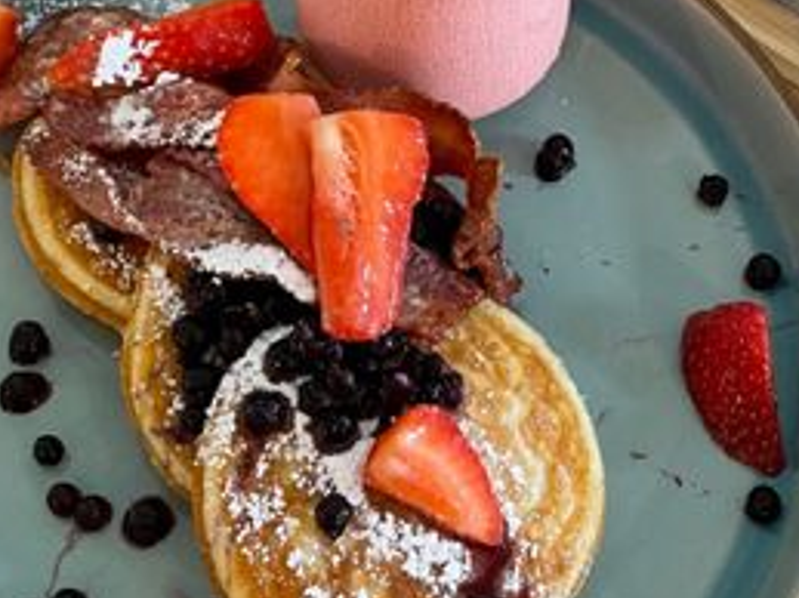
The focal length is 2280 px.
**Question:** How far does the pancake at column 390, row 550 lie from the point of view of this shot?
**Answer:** ~44.0 cm

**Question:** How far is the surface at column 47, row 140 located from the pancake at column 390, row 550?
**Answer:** ~11.6 cm

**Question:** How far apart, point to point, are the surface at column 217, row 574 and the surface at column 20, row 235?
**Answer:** ~9.1 cm

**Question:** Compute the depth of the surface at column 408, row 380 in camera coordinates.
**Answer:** ~45.1 cm

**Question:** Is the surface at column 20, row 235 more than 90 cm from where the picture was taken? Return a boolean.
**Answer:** false

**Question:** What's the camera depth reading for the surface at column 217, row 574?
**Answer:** ~44.1 cm

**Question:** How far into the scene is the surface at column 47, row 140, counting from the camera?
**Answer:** ~48.4 cm

